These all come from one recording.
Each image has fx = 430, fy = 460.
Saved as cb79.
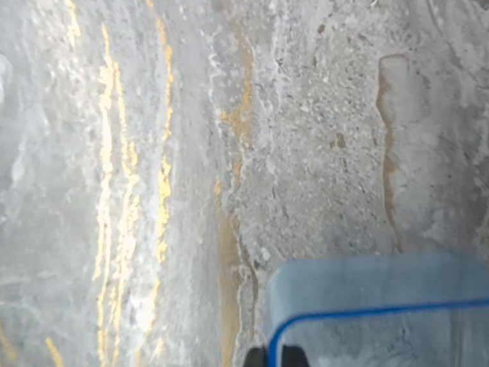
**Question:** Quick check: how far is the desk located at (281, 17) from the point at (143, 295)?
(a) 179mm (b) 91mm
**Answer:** b

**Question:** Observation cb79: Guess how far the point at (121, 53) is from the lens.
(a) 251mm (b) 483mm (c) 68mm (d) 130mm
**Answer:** d

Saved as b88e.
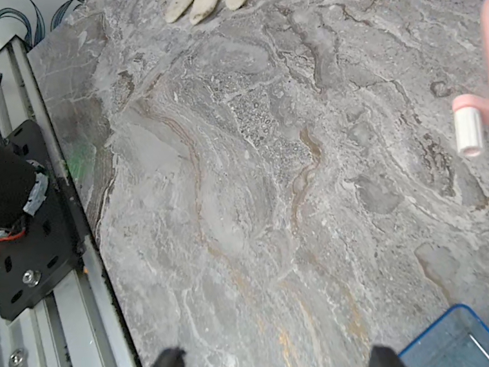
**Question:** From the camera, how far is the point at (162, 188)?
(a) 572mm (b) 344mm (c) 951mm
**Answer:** b

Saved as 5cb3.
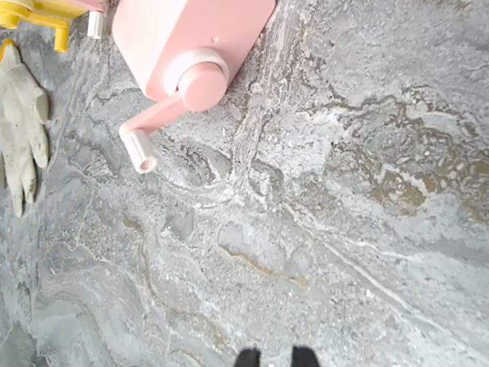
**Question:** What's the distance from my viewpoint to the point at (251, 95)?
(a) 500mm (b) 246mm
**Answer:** b

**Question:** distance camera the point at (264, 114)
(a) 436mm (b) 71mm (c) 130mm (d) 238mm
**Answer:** d

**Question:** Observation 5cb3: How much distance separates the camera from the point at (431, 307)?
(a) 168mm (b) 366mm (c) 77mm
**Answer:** a

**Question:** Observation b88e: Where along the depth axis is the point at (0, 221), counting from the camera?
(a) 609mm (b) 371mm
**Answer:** b

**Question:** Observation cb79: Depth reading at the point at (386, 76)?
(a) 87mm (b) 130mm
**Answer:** b

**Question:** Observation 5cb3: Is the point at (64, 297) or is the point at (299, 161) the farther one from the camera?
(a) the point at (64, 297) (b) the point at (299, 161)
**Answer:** a

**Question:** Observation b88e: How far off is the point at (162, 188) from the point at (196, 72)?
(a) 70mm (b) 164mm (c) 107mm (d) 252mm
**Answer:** c

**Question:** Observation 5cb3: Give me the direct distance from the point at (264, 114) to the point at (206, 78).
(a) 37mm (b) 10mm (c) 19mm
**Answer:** a

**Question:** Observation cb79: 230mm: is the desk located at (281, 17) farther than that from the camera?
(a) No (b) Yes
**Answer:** a

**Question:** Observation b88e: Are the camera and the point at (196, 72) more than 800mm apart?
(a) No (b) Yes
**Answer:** a

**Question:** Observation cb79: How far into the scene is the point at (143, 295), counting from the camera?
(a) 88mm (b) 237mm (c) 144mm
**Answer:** c

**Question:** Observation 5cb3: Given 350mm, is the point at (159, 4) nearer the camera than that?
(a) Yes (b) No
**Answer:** a

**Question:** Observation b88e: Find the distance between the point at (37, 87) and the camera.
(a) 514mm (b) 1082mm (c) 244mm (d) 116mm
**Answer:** a

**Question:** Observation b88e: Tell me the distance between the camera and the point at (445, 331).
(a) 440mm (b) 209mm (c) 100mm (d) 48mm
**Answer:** b

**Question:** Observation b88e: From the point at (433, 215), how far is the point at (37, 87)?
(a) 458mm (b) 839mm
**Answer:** a

